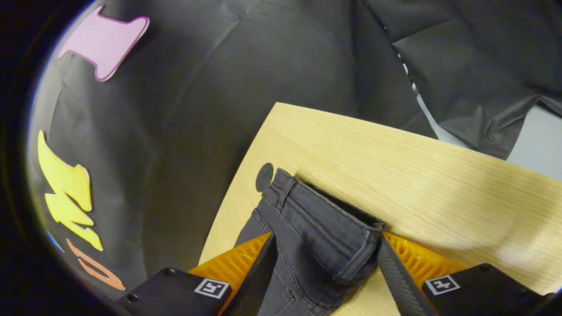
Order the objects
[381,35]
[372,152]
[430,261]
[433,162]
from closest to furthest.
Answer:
[430,261]
[433,162]
[372,152]
[381,35]

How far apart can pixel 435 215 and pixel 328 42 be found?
0.438m

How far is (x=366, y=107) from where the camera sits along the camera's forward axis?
0.510 metres

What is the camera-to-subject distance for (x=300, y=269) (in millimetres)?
142

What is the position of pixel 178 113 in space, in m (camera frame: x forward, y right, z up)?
(0.361, -0.213, 0.097)

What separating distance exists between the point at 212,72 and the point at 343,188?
354 millimetres

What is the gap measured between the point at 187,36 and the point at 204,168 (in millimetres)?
325

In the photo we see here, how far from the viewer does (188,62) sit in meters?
0.329

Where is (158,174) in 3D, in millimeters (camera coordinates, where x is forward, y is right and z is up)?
(379, -273, -40)

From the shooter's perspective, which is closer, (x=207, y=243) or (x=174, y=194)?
(x=174, y=194)

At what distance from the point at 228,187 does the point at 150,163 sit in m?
0.201

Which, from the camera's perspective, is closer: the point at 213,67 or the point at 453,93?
the point at 213,67

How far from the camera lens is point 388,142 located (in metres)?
0.152

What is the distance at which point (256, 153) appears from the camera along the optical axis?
0.399 m

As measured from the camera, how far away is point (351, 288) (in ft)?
0.383

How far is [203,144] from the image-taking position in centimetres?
41.2

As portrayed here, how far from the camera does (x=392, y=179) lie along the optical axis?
5.33 inches

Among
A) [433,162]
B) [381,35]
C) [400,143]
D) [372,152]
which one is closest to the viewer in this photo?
[433,162]

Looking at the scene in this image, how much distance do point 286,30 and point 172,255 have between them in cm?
72.4

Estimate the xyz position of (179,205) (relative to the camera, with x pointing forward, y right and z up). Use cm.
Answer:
(42.9, -25.1, -12.5)

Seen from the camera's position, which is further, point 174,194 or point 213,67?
point 174,194

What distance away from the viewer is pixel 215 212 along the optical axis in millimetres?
486

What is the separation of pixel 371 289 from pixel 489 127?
33.48 inches
